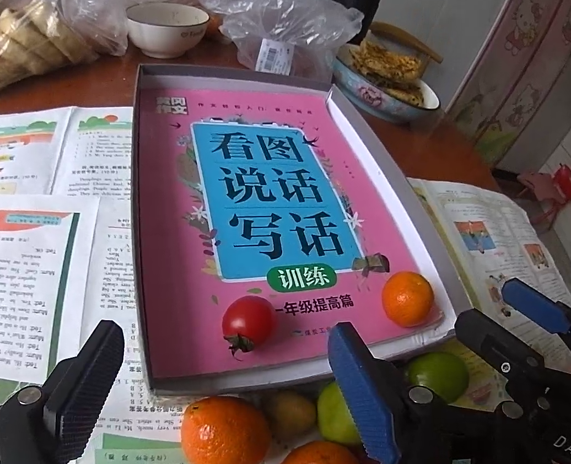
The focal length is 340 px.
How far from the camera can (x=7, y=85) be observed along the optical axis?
26.7 cm

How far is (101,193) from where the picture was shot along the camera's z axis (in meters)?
0.227

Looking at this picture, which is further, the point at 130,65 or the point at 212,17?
the point at 212,17

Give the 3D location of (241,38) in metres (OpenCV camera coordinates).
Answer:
(-0.042, -0.216, 0.334)

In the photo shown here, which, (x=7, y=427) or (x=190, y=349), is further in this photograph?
(x=190, y=349)

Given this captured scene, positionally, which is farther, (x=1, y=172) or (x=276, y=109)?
(x=276, y=109)

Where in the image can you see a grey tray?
[141, 245]

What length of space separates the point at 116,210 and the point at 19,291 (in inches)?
3.62

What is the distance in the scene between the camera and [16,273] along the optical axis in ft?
0.546

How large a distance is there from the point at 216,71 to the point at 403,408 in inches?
13.47

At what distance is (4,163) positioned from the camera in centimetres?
21.0

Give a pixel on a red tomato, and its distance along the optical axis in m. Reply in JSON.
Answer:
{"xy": [247, 321], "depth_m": 0.168}

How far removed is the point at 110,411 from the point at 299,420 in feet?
0.329

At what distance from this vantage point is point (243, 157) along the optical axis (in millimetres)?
286

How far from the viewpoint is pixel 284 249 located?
0.781ft

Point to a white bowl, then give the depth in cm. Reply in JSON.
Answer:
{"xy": [167, 27], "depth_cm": 32.9}

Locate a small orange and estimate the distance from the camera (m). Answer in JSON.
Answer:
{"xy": [407, 298], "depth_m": 0.211}

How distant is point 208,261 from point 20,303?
12.5 centimetres

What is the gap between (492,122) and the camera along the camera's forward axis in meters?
1.766

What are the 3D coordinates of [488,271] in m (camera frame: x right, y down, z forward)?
(0.227, 0.041, 0.328)

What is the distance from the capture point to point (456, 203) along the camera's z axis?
0.383 m
